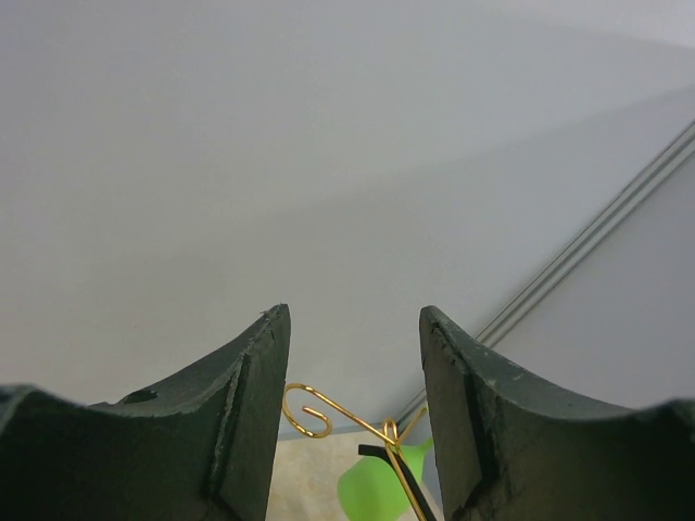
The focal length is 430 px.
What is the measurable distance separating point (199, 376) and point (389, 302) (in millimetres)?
554

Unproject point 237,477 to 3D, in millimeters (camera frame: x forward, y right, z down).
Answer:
(85, -23, 43)

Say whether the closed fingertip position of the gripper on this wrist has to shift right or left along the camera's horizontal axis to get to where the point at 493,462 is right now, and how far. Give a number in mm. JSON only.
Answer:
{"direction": "right", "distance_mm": 22}

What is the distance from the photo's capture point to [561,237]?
76.3 centimetres

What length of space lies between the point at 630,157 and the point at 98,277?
776 millimetres

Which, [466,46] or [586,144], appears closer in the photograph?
[466,46]

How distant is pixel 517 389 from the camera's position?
7.6cm

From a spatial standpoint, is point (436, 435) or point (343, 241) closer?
point (436, 435)

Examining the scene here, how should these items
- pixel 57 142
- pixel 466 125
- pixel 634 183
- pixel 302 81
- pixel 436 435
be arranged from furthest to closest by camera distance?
pixel 634 183 → pixel 466 125 → pixel 302 81 → pixel 57 142 → pixel 436 435

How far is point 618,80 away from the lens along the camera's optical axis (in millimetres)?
536

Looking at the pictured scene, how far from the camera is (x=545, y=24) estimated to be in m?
0.416

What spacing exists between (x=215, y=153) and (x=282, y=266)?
161 mm

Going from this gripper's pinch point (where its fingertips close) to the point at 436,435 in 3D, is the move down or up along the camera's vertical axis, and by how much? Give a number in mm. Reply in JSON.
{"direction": "down", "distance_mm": 30}

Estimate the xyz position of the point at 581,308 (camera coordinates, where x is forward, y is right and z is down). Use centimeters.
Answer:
(77.7, 42.1, 8.8)

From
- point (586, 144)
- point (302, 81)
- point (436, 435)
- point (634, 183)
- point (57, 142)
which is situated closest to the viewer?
point (436, 435)

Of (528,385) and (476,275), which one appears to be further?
(476,275)

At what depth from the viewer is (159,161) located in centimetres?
33.5

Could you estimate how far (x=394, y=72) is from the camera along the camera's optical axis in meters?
0.376

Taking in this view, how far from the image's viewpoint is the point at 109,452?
0.047 metres

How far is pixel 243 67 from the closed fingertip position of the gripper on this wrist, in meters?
0.249

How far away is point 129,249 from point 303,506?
465mm

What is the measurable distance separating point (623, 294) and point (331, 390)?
1.759 feet

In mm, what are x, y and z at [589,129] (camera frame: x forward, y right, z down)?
(579, 326, -181)

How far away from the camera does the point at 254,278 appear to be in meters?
0.469

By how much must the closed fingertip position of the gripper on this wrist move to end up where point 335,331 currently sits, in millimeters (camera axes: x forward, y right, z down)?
(465, -27, 83)

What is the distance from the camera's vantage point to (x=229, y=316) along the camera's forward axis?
1.605 feet

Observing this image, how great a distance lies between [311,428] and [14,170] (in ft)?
2.012
